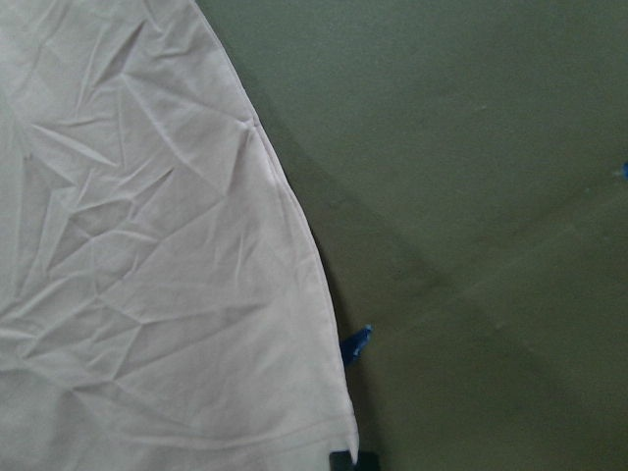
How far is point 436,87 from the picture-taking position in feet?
0.645

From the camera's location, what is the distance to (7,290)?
239mm

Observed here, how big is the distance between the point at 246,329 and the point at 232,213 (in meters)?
0.055

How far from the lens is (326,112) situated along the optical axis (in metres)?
0.206

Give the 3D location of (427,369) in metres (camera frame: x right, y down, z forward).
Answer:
(0.048, 0.058, 0.194)

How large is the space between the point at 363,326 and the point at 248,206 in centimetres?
7.6

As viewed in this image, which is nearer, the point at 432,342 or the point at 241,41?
the point at 432,342

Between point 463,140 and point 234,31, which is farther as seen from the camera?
point 234,31

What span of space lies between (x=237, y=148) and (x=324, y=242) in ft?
0.199

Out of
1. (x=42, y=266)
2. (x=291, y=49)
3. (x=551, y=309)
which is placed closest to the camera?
(x=551, y=309)

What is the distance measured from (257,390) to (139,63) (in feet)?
0.555

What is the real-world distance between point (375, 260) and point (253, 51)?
114mm

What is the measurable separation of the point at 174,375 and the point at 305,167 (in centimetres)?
11.8

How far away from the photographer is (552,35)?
18.7cm

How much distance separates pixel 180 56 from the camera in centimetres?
22.1

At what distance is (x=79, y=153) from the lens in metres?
0.232

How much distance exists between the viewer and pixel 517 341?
7.37 inches

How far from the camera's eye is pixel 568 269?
0.184m

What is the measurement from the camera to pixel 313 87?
0.208 metres

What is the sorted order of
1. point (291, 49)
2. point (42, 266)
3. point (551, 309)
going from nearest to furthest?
point (551, 309) → point (291, 49) → point (42, 266)

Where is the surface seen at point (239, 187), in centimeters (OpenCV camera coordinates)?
(-3.5, -2.2, 21.3)

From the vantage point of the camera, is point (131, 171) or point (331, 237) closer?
point (331, 237)

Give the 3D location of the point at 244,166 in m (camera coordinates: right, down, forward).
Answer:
(-0.033, -0.032, 0.213)
